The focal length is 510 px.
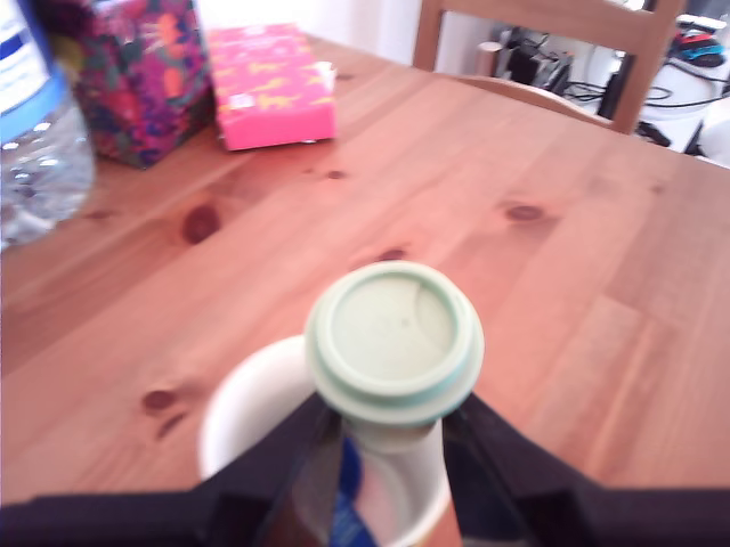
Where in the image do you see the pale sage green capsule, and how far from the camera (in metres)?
[396, 340], 0.100 metres

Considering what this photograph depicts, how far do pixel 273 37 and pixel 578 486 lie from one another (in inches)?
19.69

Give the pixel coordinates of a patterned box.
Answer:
[146,74]

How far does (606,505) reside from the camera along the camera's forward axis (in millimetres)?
53

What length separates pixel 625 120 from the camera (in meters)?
0.674

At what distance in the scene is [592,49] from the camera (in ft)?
3.610

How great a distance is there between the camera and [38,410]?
10.09 inches

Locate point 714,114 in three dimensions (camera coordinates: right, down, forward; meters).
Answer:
(0.827, -0.392, 1.232)

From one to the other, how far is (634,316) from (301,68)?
32.5 cm

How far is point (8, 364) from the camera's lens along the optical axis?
10.81 inches

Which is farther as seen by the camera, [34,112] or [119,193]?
[119,193]

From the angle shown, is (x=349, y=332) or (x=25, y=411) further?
(x=25, y=411)

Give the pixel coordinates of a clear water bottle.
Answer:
(37, 137)

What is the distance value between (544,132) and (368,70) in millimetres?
191

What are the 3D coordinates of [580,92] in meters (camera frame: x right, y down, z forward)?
(0.465, -0.408, 1.136)

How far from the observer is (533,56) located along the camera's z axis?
1108 mm

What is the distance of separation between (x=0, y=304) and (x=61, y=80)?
145 mm

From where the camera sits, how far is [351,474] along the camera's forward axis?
22.1 centimetres

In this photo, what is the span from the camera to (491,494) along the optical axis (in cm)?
8.2

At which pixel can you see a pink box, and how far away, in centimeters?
(275, 86), 42.1 centimeters

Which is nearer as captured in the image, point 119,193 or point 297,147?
point 119,193
